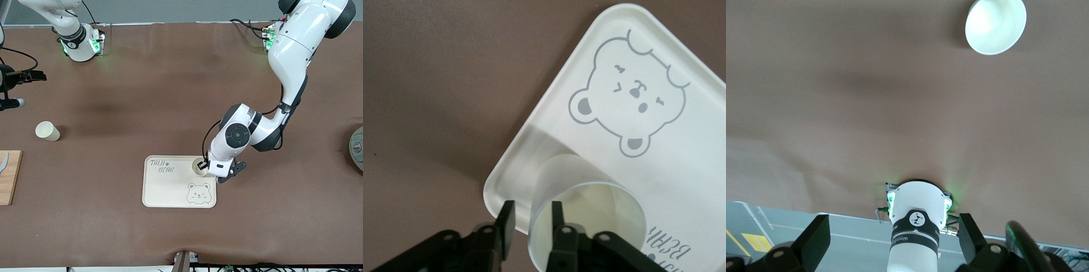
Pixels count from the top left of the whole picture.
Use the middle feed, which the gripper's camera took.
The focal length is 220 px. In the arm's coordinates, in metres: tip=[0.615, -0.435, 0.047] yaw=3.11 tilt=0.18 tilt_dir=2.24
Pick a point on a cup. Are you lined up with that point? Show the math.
Cup: pixel (590, 198)
Where the gripper would land: (532, 221)
Error right in the picture ≈ 0.057 m
Error up in the picture ≈ -0.006 m (as if seen from straight overhead; perspective puts the point's pixel above the landing spot)
Picture right, in the arm's axes = (cos(yaw), sin(yaw)) = (cos(3.11), sin(3.11)) = (-1.000, 0.032)
Picture up, in the arm's axes = (-sin(yaw), cos(yaw)) = (-0.032, -1.000)
Move = error right · picture right + error up · picture up = 0.057 · (-1.000, 0.032) + (-0.006) · (-0.032, -1.000) = (-0.057, 0.008) m
Goal = tip + move = (0.615, -0.435) + (-0.057, 0.008) = (0.558, -0.427) m
Distance to move = √((-0.057)² + 0.008²) = 0.058 m
Lined up (within 0.02 m)? 0.058 ≥ 0.02, so no
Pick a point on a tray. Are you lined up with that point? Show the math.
Tray: pixel (703, 171)
Where the gripper would land: (532, 221)
Error right in the picture ≈ 0.183 m
Error up in the picture ≈ 0.010 m
Picture right, in the arm's axes = (cos(yaw), sin(yaw)) = (cos(3.11), sin(3.11)) = (-1.000, 0.032)
Picture up, in the arm's axes = (-sin(yaw), cos(yaw)) = (-0.032, -1.000)
Move = error right · picture right + error up · picture up = 0.183 · (-1.000, 0.032) + 0.010 · (-0.032, -1.000) = (-0.183, -0.004) m
Goal = tip + move = (0.615, -0.435) + (-0.183, -0.004) = (0.432, -0.439) m
Distance to move = √((-0.183)² + (-0.004)²) = 0.183 m
Lined up (within 0.02 m)? 0.183 ≥ 0.02, so no
